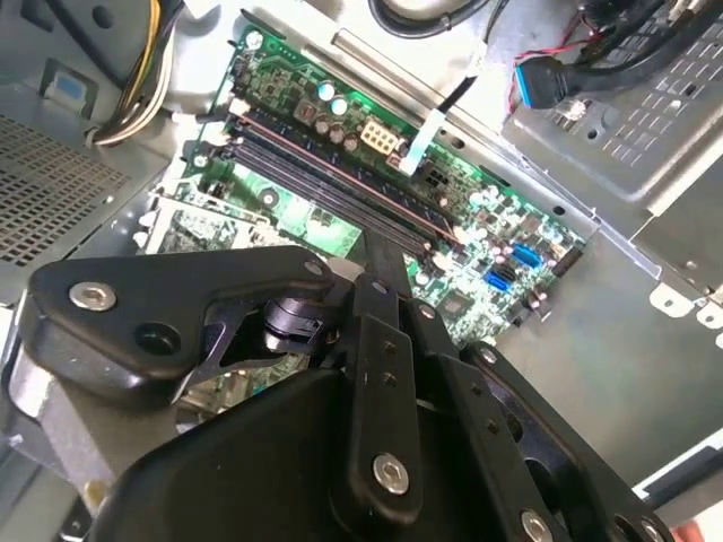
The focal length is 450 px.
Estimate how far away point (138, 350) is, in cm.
6.5
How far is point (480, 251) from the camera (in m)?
0.29
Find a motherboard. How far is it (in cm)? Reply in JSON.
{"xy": [297, 168], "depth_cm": 25.4}
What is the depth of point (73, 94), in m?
0.24
